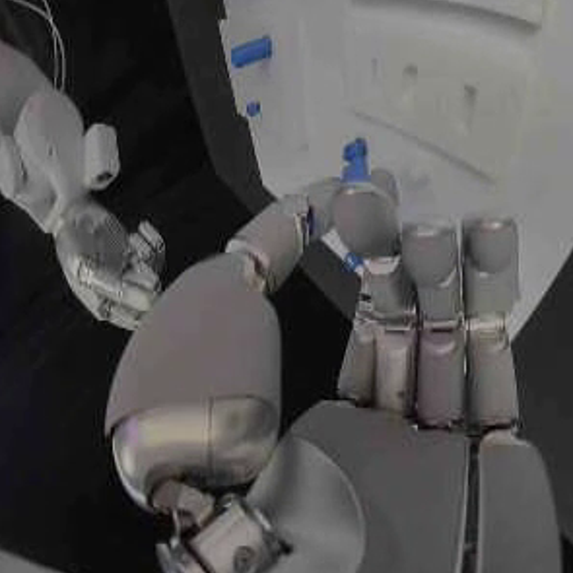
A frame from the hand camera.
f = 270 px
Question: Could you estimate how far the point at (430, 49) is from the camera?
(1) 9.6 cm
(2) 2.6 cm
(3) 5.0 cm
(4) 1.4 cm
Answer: 1

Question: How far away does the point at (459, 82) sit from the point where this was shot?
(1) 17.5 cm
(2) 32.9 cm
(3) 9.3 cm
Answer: 3

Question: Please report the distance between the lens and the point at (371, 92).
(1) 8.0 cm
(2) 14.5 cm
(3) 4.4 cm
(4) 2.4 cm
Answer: 2

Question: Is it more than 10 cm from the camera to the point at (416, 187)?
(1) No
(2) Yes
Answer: 2

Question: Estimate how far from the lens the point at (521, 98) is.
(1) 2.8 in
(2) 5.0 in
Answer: 1

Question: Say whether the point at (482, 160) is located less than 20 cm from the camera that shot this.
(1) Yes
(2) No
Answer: 1

